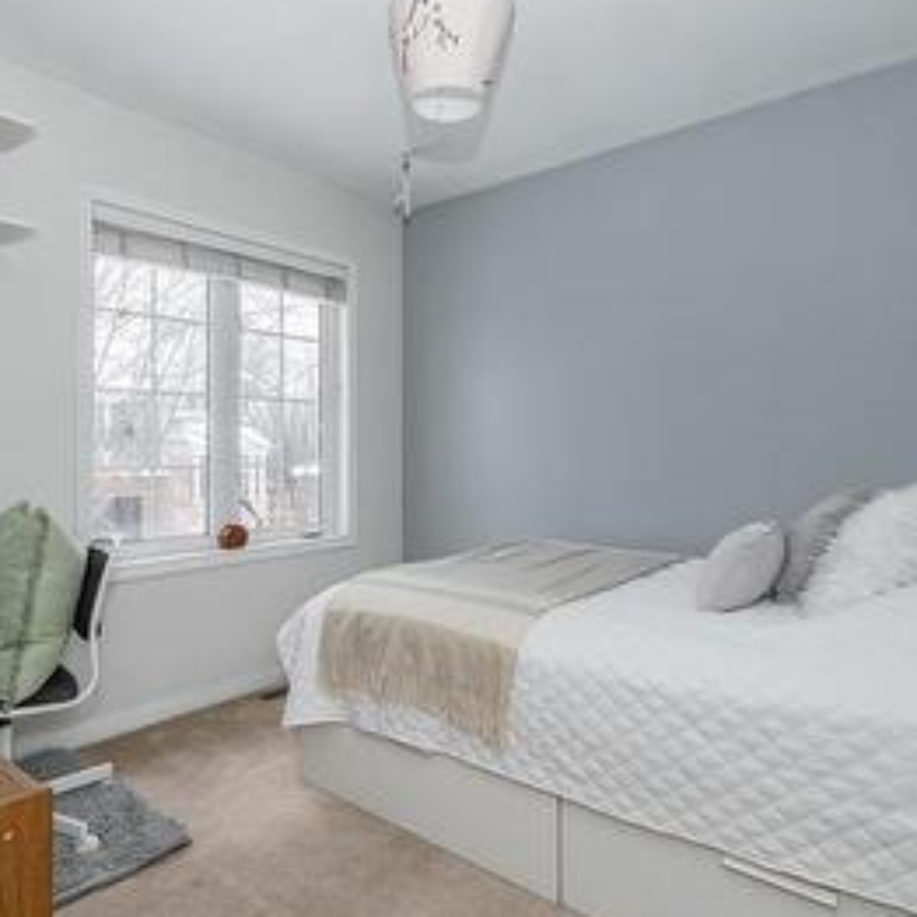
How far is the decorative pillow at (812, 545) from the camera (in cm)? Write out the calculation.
Opposite edges: (859, 489), (780, 600)
Physical span ≈ 36.8 cm
Span in pixels = √((859 - 780)² + (600 - 489)²) = 136 px
Focal length ≈ 740 px
Depth = focal length · physical span / span in pixels = 740 · 36.8 / 136 = 200.2 cm
